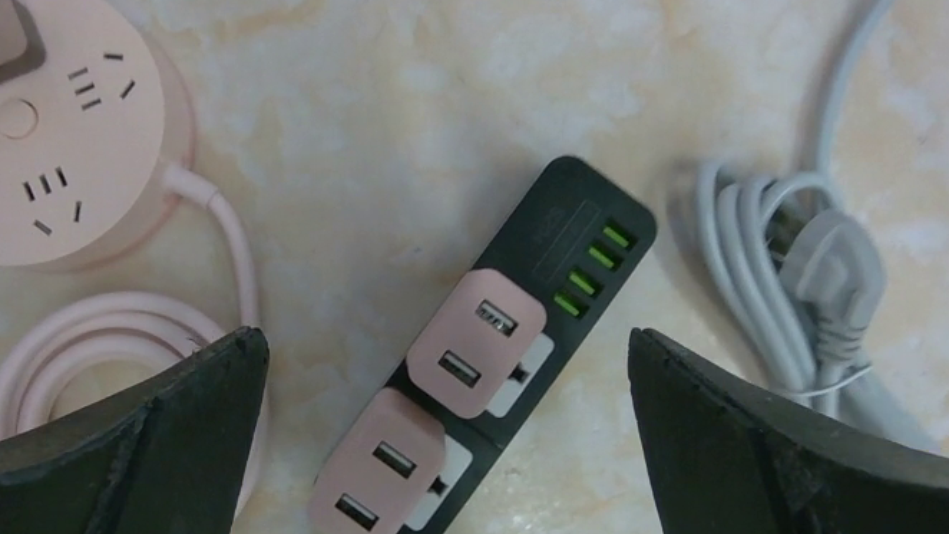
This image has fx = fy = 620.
Moving straight along its axis, the tool tip reaches the level of the black power strip after 0.071 m.
The free white socket is located 0.181 m from the end effector's fingertips.
The side offset from the fingertips to the black power strip works out to 0.046 m to the right.
